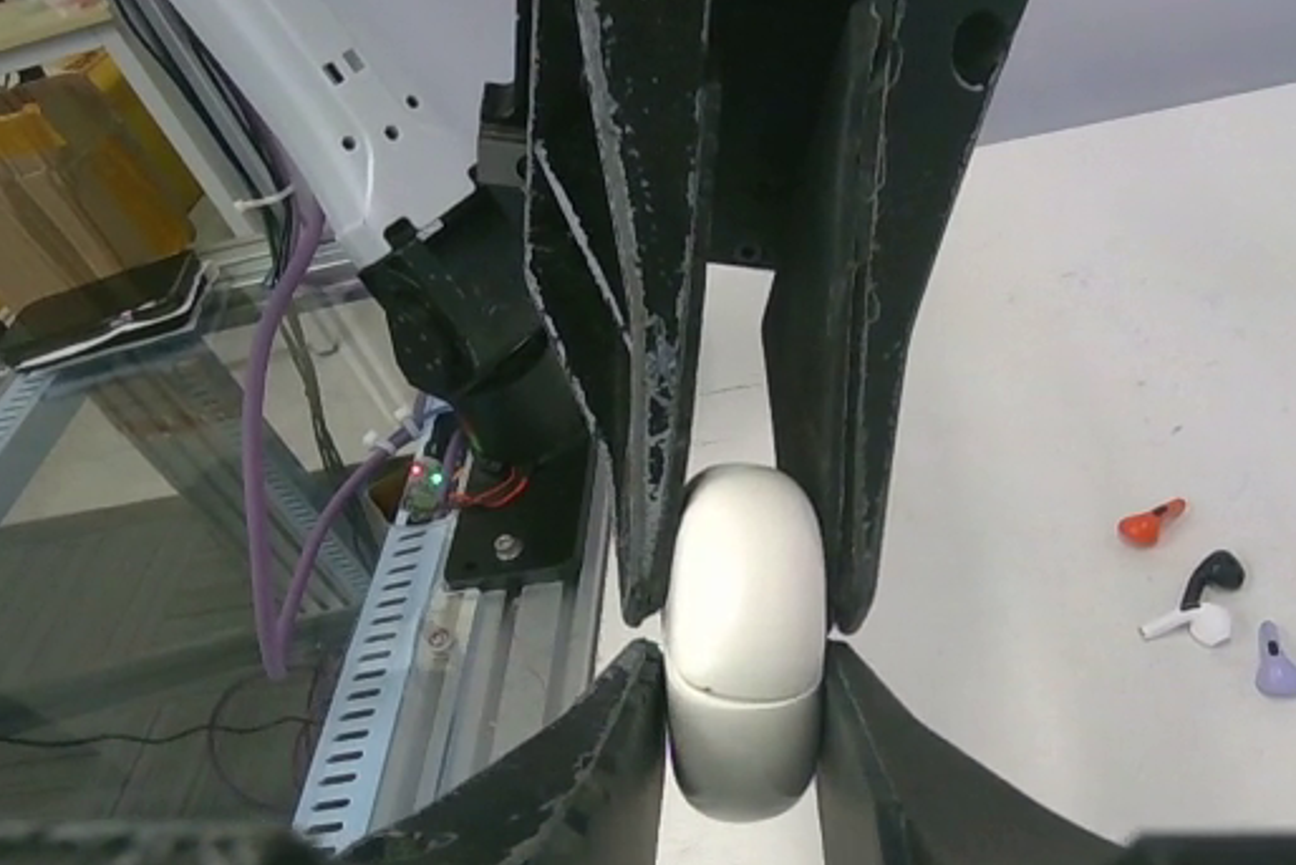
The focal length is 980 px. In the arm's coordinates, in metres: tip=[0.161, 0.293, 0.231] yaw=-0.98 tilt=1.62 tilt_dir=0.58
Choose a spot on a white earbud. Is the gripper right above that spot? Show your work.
White earbud: at (742, 614)
Going straight down, the gripper lands at: (740, 660)
Error right in the picture: about 0.006 m
Error up in the picture: about -0.014 m, ignoring height (the point only appears above the landing spot because of the viewpoint)
Picture right, in the arm's axes = (cos(yaw), sin(yaw)) = (cos(-0.98), sin(-0.98)) = (0.557, -0.830)
Picture up, in the arm's axes = (-sin(yaw), cos(yaw)) = (0.830, 0.557)
Move = error right * picture right + error up * picture up = 0.006 * (0.557, -0.830) + (-0.014) * (0.830, 0.557) = (-0.008, -0.013) m
Target = tip + move = (0.161, 0.293) + (-0.008, -0.013) = (0.153, 0.280) m
Distance to move = sqrt((-0.008)^2 + (-0.013)^2) = 0.015 m
Lined up (within 0.02 m)? 0.015 < 0.02, so yes
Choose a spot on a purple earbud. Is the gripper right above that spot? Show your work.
Purple earbud: at (1282, 677)
Going straight down, the gripper lands at: (740, 660)
Error right in the picture: about 0.150 m
Error up in the picture: about 0.114 m
Picture right, in the arm's axes = (cos(yaw), sin(yaw)) = (cos(-0.98), sin(-0.98)) = (0.557, -0.830)
Picture up, in the arm's axes = (-sin(yaw), cos(yaw)) = (0.830, 0.557)
Move = error right * picture right + error up * picture up = 0.150 * (0.557, -0.830) + 0.114 * (0.830, 0.557) = (0.178, -0.061) m
Target = tip + move = (0.161, 0.293) + (0.178, -0.061) = (0.339, 0.232) m
Distance to move = sqrt(0.178^2 + (-0.061)^2) = 0.188 m
Lined up (within 0.02 m)? 0.188 >= 0.02, so no
